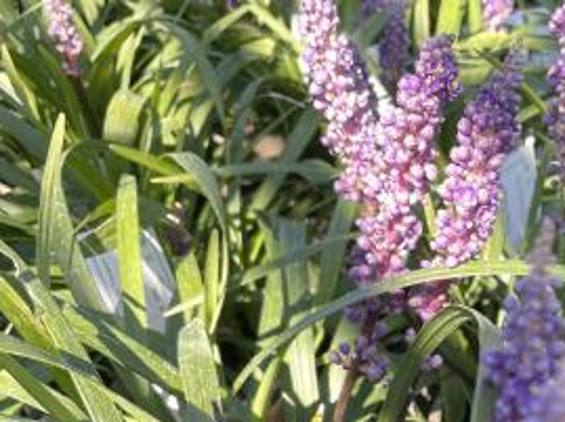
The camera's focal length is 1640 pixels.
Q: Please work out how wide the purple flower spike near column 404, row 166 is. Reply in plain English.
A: roughly 2.2cm
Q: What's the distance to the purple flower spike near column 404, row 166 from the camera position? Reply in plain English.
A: It's roughly 59.7cm from the lens.
